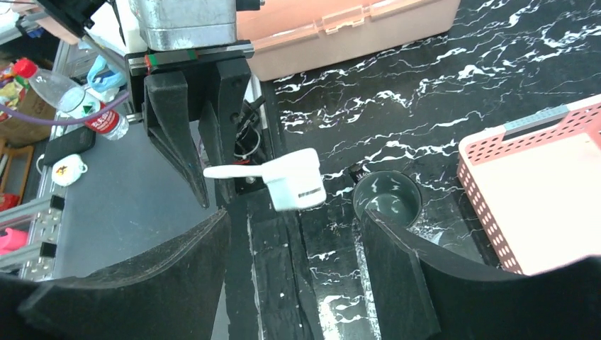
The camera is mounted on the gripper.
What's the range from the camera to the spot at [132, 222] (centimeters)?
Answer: approximately 61.5 centimeters
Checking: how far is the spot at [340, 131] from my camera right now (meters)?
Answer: approximately 0.568 meters
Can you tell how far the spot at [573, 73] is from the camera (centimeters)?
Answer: approximately 49.2 centimeters
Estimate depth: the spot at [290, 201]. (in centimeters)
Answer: approximately 11.9 centimeters
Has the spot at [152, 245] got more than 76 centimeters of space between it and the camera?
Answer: no
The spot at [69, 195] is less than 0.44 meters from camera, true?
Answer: no
